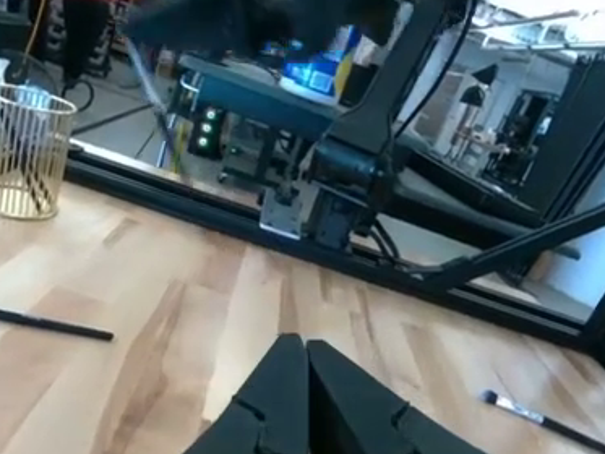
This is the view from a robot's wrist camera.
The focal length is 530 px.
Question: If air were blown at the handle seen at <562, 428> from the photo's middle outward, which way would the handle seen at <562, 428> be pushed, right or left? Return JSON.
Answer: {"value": "right"}

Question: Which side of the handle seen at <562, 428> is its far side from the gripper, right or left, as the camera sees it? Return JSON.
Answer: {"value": "right"}

